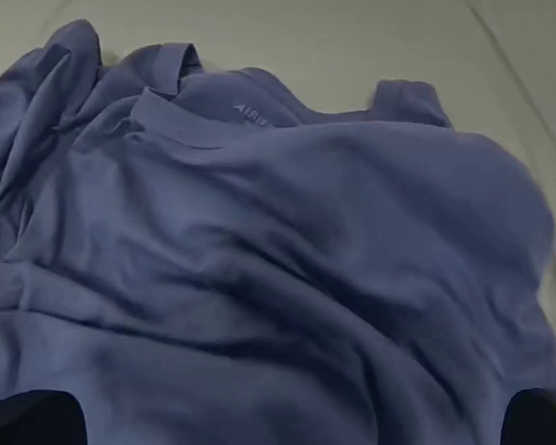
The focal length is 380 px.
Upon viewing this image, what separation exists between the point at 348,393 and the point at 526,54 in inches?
14.53

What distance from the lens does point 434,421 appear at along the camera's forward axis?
131 mm

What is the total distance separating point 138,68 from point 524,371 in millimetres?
273

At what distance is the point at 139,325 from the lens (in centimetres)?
15.0

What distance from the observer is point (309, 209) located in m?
0.164

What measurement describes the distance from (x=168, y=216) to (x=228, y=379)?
0.256 feet

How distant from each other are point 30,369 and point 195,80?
171 mm

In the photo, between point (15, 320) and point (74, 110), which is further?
point (74, 110)

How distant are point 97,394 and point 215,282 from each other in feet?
0.224

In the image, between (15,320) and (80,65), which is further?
(80,65)

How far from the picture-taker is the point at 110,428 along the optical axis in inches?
4.95

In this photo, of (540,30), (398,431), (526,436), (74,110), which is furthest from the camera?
(540,30)

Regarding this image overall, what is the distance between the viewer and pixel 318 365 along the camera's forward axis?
0.146 m

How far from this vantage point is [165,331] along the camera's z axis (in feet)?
0.490

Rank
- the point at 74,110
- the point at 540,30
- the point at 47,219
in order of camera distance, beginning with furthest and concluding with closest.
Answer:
1. the point at 540,30
2. the point at 74,110
3. the point at 47,219

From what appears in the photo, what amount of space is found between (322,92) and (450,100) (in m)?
0.097

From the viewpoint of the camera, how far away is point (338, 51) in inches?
10.68

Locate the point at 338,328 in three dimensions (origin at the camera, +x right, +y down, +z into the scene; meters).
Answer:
(0.024, 0.042, 0.147)

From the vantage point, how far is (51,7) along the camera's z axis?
0.986 ft

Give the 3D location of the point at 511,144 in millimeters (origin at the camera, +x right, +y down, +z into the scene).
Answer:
(164, -54, 231)

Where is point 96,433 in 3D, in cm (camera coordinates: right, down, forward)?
(-7.2, 8.3, 12.5)

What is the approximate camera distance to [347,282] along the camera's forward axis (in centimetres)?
15.6
